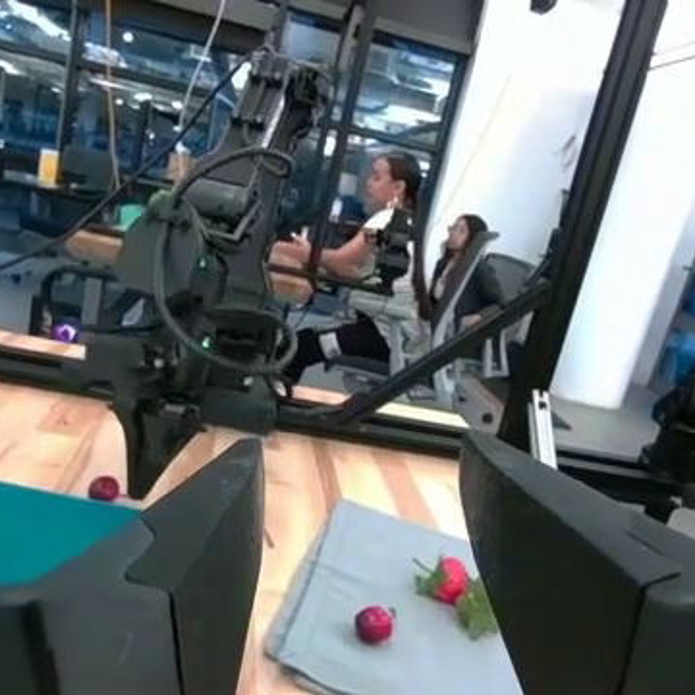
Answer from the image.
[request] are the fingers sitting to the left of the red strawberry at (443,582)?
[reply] Yes
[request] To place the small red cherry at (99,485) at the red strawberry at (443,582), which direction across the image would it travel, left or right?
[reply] Right
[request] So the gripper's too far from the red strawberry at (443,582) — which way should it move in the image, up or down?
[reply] Down
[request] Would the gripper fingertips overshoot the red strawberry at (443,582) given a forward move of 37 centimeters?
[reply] Yes
